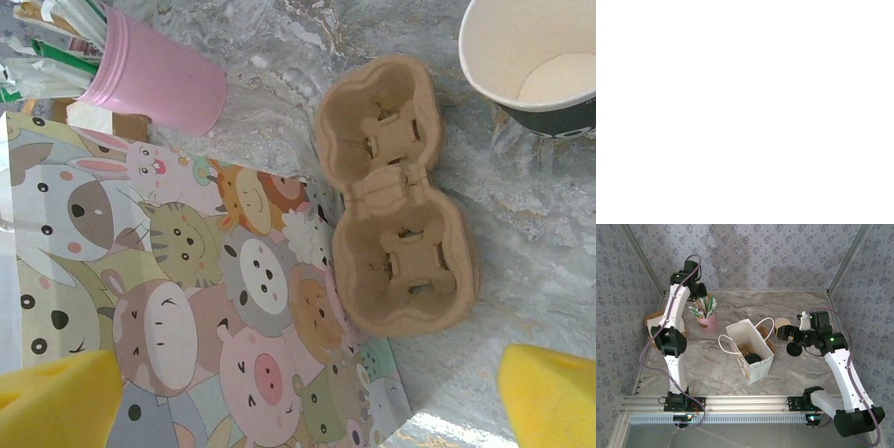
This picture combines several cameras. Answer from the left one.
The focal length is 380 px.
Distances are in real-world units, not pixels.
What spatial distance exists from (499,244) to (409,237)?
68 mm

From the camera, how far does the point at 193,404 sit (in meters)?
0.17

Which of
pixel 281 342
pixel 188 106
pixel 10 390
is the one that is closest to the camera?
pixel 10 390

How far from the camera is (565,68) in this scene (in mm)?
261

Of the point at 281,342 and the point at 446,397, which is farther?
the point at 446,397

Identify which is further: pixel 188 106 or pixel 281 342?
pixel 188 106

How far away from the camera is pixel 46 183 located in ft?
0.56

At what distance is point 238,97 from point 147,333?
38.0 cm

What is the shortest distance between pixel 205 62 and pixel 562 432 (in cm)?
51.4

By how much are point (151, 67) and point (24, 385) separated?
16.48 inches

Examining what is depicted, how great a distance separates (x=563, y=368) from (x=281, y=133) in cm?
39.0

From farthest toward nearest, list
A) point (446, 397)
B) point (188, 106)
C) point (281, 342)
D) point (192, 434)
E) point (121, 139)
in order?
point (188, 106) > point (446, 397) > point (281, 342) > point (121, 139) > point (192, 434)

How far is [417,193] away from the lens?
28.4 centimetres

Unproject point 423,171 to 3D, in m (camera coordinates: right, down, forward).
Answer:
(0.092, -0.038, 0.277)

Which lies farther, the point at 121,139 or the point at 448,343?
the point at 448,343

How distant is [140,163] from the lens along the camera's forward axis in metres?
0.21

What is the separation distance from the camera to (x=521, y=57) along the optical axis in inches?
9.82

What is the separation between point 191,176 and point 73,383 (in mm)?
173

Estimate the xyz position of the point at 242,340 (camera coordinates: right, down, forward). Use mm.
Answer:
(-30, 63, 210)

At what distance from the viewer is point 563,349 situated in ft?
0.84

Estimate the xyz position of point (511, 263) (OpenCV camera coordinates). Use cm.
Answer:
(15.8, 2.9, 27.9)

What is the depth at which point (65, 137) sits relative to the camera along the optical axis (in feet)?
0.61

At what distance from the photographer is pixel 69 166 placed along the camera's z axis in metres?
0.18
